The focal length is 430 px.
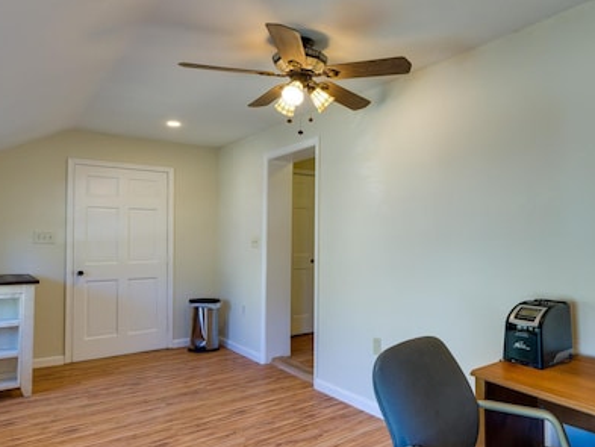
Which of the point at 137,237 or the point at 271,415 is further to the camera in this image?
the point at 137,237

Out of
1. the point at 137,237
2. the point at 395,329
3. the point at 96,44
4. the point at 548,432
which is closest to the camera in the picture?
the point at 548,432

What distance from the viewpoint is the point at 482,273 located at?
90.9 inches

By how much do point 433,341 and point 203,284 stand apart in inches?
170

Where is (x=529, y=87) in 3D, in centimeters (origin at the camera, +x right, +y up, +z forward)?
(122, 72, 210)

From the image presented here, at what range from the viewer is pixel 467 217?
7.89ft

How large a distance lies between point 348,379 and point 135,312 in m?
2.81

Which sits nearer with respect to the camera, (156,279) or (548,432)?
(548,432)

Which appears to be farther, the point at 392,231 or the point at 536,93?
the point at 392,231

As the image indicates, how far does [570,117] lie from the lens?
1.92m

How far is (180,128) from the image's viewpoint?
4604mm

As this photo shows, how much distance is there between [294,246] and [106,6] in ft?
12.7

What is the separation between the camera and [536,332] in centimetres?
170

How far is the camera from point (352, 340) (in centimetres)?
335

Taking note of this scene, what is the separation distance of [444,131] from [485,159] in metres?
0.37

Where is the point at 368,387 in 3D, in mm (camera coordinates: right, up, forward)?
(543, -1217, 3154)

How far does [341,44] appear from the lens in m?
2.41

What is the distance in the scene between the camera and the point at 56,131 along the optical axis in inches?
183

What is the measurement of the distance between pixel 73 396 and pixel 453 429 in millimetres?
3446

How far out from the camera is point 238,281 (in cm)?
508

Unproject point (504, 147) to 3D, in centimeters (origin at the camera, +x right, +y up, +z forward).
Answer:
(114, 41, 220)

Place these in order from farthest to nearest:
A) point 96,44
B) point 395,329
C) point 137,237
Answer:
point 137,237, point 395,329, point 96,44

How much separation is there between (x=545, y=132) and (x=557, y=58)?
367 millimetres
